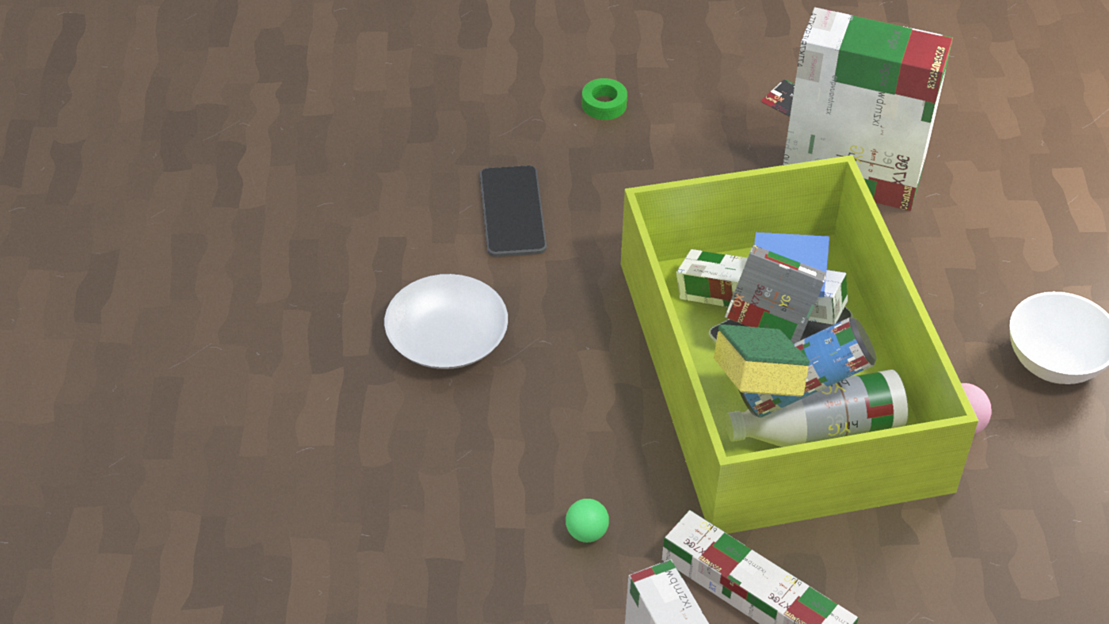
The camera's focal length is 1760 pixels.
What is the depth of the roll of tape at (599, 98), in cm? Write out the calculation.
Real size ≈ 5.3 cm
Opposite edges: (582, 98), (626, 98)
Apparent size = 626 - 582 = 44 px
Depth = focal length × real size / apparent size = 1760 × 5.3 / 44 = 212.0 cm
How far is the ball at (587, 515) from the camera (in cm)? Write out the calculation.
Real size ≈ 4.2 cm
Opposite edges: (587, 499), (587, 542)
Apparent size = 542 - 499 = 43 px
Depth = focal length × real size / apparent size = 1760 × 4.2 / 43 = 171.9 cm
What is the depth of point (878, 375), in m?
1.815
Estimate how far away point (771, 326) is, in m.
1.851
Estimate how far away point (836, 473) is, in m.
1.720
